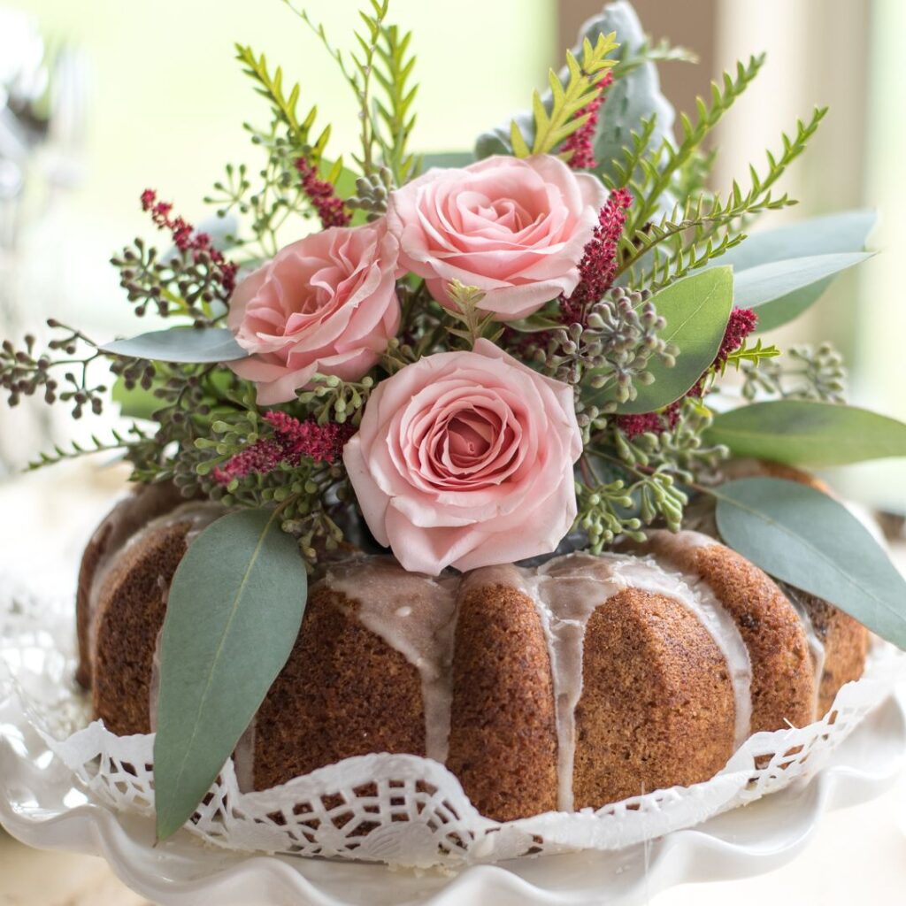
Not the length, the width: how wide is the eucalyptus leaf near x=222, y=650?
roughly 0.035 metres

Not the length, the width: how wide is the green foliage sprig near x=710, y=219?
roughly 0.020 metres

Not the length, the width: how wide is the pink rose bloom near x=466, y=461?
roughly 0.064 metres

